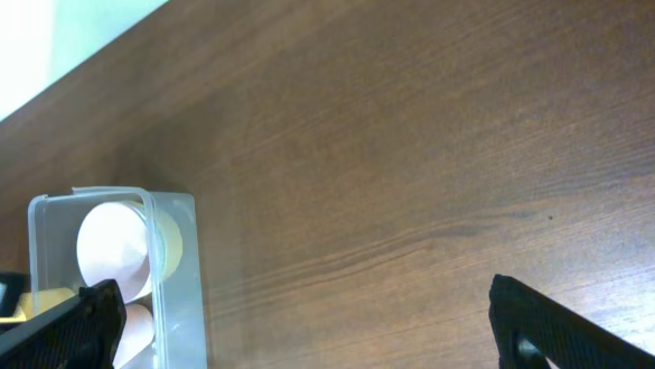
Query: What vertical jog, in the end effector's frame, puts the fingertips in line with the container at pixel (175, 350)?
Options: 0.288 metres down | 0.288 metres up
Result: 0.288 metres down
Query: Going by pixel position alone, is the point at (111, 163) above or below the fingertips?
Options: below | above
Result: above
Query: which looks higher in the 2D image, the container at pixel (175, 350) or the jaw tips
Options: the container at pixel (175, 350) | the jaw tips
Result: the jaw tips
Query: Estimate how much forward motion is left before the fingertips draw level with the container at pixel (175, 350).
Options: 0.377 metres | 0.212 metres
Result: 0.212 metres
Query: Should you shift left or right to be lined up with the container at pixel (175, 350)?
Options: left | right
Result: left
